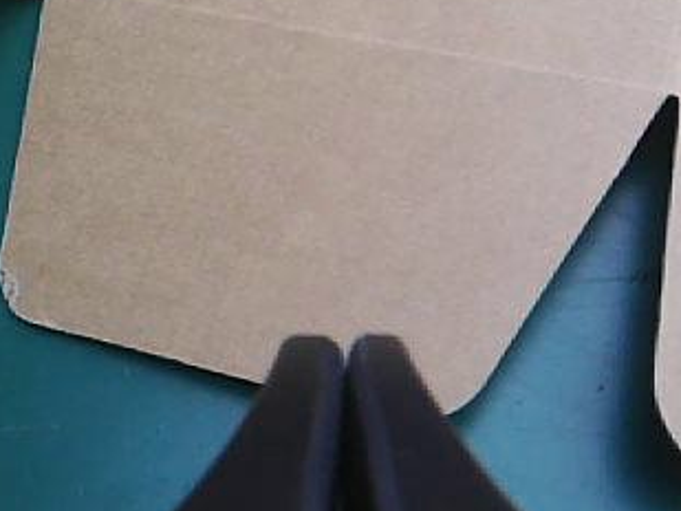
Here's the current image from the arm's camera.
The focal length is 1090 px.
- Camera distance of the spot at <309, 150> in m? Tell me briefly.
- 0.282 m from the camera.
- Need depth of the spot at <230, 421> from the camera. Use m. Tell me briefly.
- Approximately 0.253 m.
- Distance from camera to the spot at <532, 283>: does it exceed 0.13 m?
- yes
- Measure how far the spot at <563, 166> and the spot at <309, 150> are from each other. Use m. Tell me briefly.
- Estimated: 0.066 m.
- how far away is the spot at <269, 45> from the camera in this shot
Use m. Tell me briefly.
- 0.296 m or so.
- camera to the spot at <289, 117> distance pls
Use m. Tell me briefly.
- It's roughly 0.286 m from the lens.
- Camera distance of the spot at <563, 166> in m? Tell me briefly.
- It's roughly 0.280 m from the lens.
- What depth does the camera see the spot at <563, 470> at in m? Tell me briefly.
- 0.249 m.
